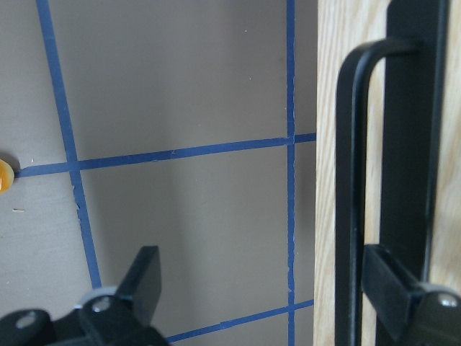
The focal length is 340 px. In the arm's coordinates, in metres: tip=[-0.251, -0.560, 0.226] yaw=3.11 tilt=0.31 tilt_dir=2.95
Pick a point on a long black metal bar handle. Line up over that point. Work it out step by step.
Long black metal bar handle: pixel (359, 64)
Spot straight below the gripper: (189, 159)
Gap right in the image: about 0.029 m
Gap up in the image: about 0.083 m
Image right, in the arm's axes = (cos(yaw), sin(yaw)) = (cos(3.11), sin(3.11)) = (-1.000, 0.032)
Image up, in the arm's axes = (-sin(yaw), cos(yaw)) = (-0.032, -1.000)
Move = gap right * image right + gap up * image up = 0.029 * (-1.000, 0.032) + 0.083 * (-0.032, -1.000) = (-0.032, -0.082) m
New position = tip + move = (-0.251, -0.560) + (-0.032, -0.082) = (-0.283, -0.642) m
Length of the move = sqrt((-0.032)^2 + (-0.082)^2) = 0.088 m
Lined up before moving (within 0.02 m)? 0.088 >= 0.02, so no
